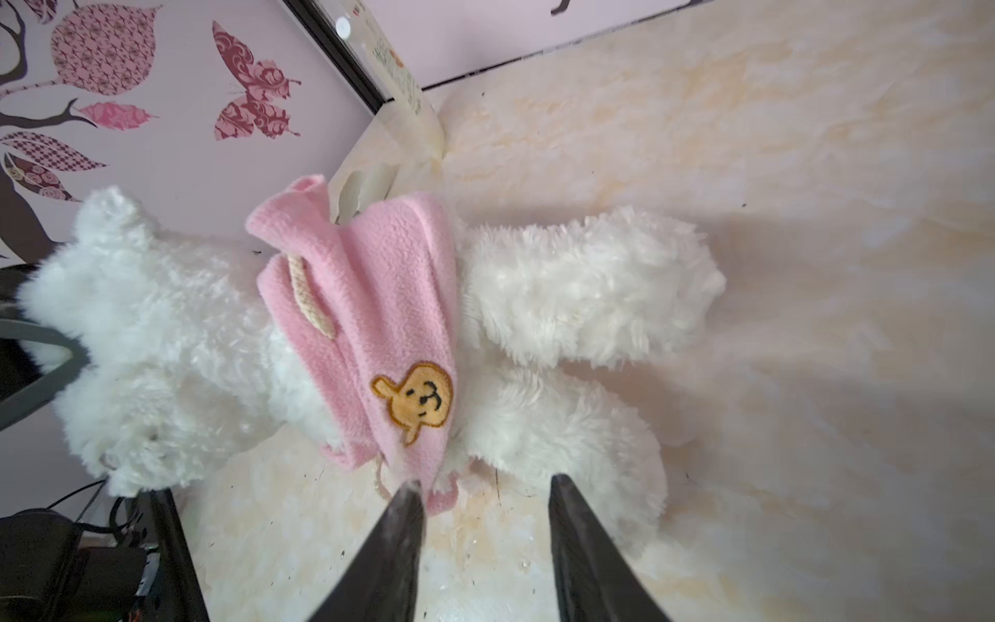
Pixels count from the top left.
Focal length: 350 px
With the pink hoodie @ (387, 301) as reference, answer right or left: where is the legs @ (581, 286) in the image? right
Would the gripper's fingertips pass the pink hoodie @ (387, 301) on a forward move of 1.3 inches? True or false? False
Would the gripper's fingertips be short of the legs @ (581, 286) after a 1.1 inches push forward? True or false? True
